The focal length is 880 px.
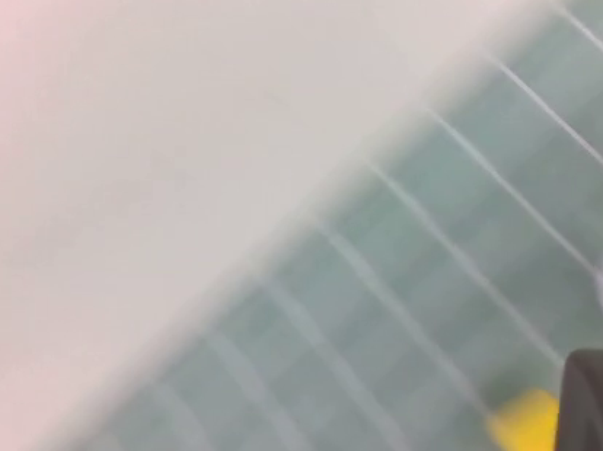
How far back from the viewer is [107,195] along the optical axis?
1.493 feet

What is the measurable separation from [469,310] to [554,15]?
21.0 centimetres

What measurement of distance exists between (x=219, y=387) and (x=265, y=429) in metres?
0.043

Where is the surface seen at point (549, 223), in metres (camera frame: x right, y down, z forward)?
(0.154, -0.002, 0.552)

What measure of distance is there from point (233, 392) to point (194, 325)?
54mm

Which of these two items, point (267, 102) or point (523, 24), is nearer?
point (267, 102)

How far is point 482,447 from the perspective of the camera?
523 mm

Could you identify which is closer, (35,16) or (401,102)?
(35,16)

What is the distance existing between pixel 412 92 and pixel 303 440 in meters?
0.229

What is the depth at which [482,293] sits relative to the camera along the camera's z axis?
55.1 centimetres

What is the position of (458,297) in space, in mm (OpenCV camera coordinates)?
(97, 45, 555)

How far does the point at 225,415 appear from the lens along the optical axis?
0.576 metres

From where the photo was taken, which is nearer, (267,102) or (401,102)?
(267,102)

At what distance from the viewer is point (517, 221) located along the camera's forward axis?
1.831ft

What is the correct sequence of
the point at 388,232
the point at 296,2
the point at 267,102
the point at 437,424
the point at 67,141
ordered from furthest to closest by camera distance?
the point at 388,232
the point at 437,424
the point at 267,102
the point at 296,2
the point at 67,141

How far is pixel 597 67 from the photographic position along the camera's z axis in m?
0.574

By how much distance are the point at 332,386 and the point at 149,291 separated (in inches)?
5.08

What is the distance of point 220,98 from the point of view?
17.91 inches

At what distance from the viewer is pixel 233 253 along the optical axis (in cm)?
57.1

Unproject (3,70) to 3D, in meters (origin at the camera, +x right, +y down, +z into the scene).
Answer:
(-0.120, -0.063, 0.357)

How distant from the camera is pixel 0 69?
356 millimetres

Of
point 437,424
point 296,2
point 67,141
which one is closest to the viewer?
point 67,141

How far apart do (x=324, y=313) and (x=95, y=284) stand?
0.152 meters
